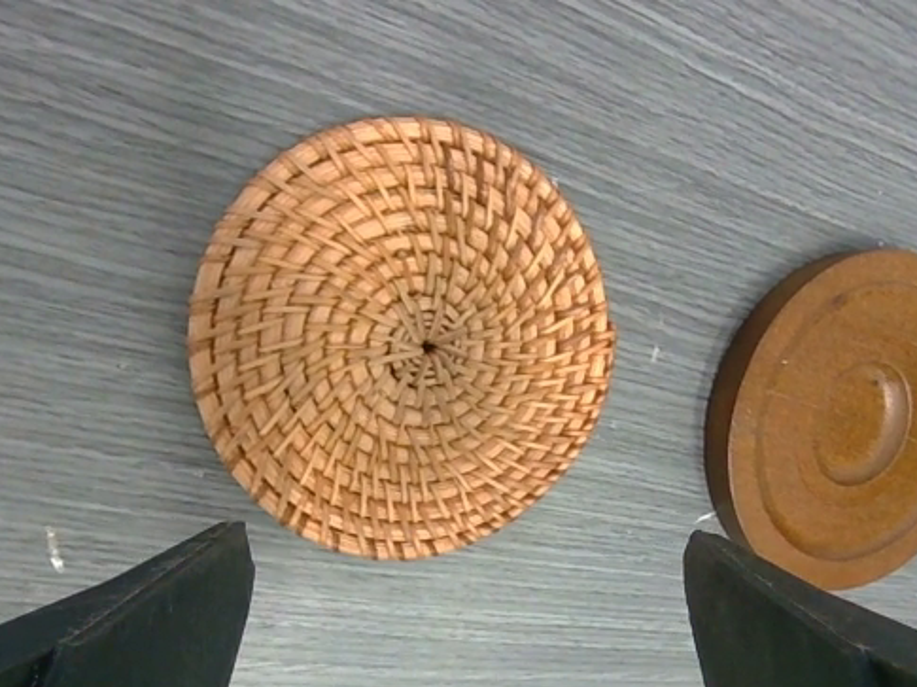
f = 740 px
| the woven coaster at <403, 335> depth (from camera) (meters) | 0.18 |
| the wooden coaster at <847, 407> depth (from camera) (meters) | 0.23 |
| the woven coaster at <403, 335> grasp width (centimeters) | 10 |
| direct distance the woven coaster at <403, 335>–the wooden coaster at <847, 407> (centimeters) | 15 |
